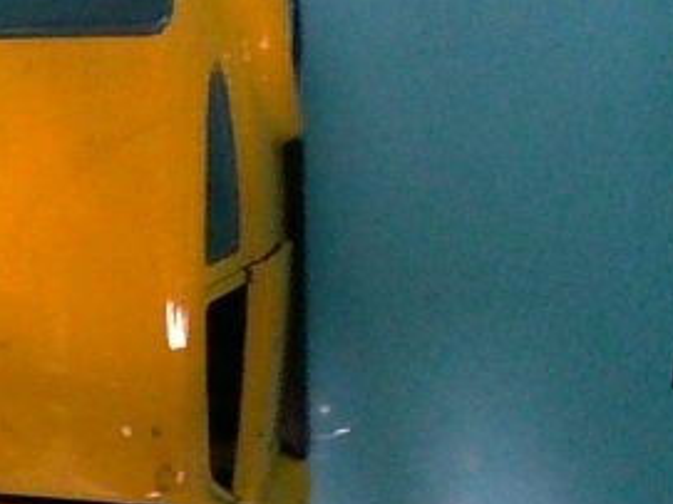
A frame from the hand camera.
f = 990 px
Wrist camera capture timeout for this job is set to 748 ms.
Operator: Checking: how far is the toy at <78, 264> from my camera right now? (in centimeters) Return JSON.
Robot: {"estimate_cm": 8.1}
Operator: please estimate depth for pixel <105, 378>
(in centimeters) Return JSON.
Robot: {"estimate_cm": 8.3}
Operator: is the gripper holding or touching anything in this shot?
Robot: nothing visible, no gripper in view
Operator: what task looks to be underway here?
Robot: No clear task is visible; it's just a close view of a yellow toy car on a teal surface.
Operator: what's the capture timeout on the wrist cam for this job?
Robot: The capture timeout is 748 ms.
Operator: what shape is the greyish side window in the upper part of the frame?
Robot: It's a long, narrow sliver that tapers to a point at the top.
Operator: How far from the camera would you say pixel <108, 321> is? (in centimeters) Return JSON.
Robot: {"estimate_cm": 8.2}
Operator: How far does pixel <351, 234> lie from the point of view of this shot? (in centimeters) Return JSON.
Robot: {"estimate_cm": 12.4}
